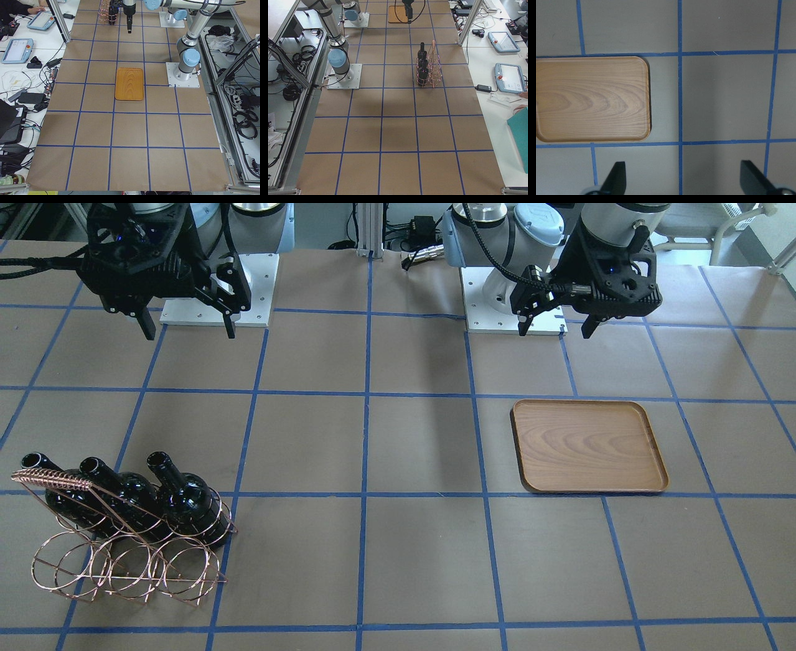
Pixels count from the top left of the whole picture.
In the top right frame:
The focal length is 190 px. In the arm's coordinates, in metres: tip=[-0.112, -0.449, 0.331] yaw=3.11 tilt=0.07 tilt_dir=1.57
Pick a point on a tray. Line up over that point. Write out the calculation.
Tray: at (593, 99)
Where the gripper would land: (671, 97)
Gap right in the image ~ -0.204 m
Gap up in the image ~ -0.005 m
Image right, in the arm's axes = (cos(yaw), sin(yaw)) = (cos(3.11), sin(3.11)) = (-1.000, 0.032)
Image up, in the arm's axes = (-sin(yaw), cos(yaw)) = (-0.032, -1.000)
Move = gap right * image right + gap up * image up = -0.204 * (-1.000, 0.032) + (-0.005) * (-0.032, -1.000) = (0.204, -0.002) m
New position = tip + move = (-0.112, -0.449) + (0.204, -0.002) = (0.092, -0.451) m
Distance to move = sqrt(0.204**2 + (-0.002)**2) = 0.204 m
Lined up to begin with (within 0.02 m)? 0.204 >= 0.02, so no
